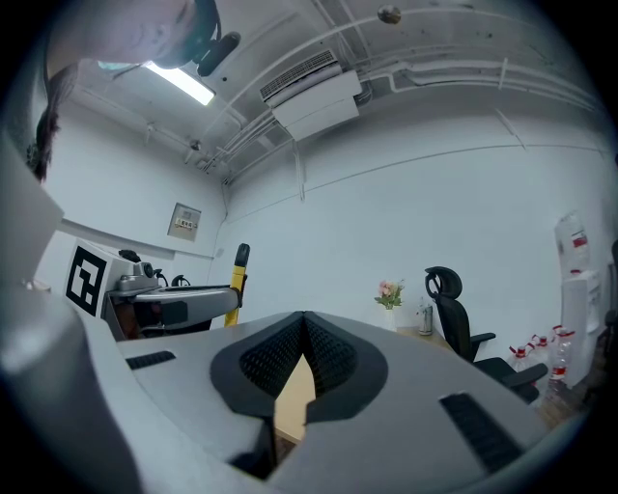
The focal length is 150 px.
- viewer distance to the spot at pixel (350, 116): 132 centimeters.
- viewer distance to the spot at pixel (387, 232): 110 centimeters.
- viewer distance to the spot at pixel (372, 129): 138 centimeters.
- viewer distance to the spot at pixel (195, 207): 210 centimeters.
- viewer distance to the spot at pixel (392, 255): 104 centimeters.
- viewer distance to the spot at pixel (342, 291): 118 centimeters.
